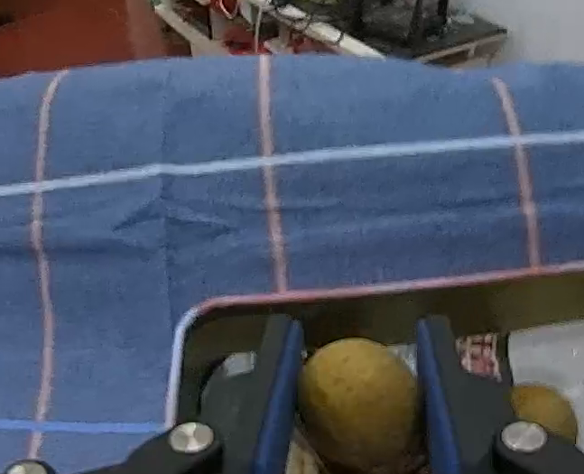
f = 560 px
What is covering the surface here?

The surface is covered with a blue cloth that has pale and pinkish lines across it.

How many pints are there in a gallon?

There are eight pints in a gallon.

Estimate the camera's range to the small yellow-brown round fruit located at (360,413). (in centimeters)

9.9

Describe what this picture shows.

Two dark gripper fingers are on either side of a round yellow-brown object over a container holding other items, with a striped blue cloth behind it and some clutter in the background.

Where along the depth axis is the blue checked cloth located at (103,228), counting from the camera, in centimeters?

19.0

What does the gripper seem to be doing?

It seems to be picking up or putting down a round yellow-brown object at a container.

